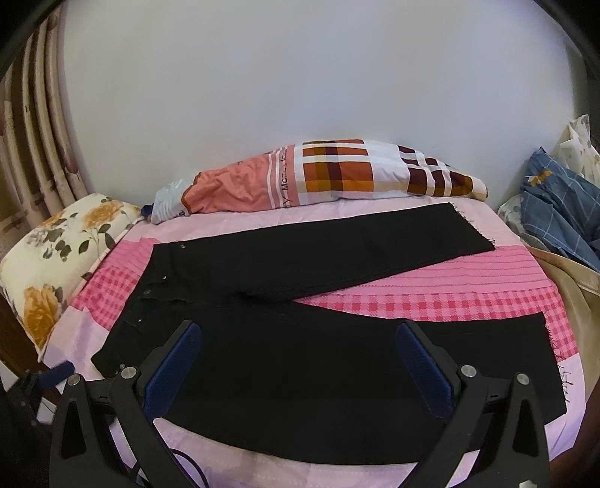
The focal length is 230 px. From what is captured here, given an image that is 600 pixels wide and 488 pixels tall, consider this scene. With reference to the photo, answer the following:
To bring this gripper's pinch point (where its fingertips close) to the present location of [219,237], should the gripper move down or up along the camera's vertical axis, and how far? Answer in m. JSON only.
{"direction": "up", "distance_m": 0.077}

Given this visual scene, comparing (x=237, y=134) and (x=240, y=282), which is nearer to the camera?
(x=240, y=282)

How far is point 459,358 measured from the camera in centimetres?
22.3

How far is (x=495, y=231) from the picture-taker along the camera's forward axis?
0.40 metres

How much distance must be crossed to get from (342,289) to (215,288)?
211mm

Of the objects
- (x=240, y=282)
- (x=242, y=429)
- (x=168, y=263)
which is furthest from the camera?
(x=168, y=263)

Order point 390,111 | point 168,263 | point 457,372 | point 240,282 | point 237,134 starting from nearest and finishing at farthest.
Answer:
point 457,372
point 240,282
point 168,263
point 390,111
point 237,134

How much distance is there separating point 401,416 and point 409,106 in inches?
28.50

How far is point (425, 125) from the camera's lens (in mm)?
540

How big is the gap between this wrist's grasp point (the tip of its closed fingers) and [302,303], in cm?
22.3

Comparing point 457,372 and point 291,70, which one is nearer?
point 457,372

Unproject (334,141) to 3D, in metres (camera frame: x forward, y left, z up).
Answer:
(0.573, -0.098, 0.308)

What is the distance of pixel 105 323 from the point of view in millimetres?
349

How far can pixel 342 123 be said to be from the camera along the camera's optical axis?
0.58 metres

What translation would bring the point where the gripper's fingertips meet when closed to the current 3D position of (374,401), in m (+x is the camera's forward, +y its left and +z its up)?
(0.082, -0.084, -0.128)

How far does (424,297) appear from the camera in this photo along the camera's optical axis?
31.5 centimetres

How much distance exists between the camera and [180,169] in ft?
2.36

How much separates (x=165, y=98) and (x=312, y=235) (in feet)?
2.27

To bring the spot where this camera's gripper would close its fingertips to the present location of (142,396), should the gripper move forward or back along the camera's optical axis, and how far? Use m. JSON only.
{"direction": "back", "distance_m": 0.075}

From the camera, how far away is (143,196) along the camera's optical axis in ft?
2.64

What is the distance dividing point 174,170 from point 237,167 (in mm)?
304

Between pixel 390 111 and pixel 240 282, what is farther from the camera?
pixel 390 111

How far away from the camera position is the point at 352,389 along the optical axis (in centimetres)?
22.7

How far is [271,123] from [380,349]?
64.2 cm

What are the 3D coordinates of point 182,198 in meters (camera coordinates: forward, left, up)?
(0.612, 0.346, 0.169)

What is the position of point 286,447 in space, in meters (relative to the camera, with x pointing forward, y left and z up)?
(0.182, 0.013, -0.205)

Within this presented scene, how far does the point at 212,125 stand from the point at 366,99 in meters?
0.48
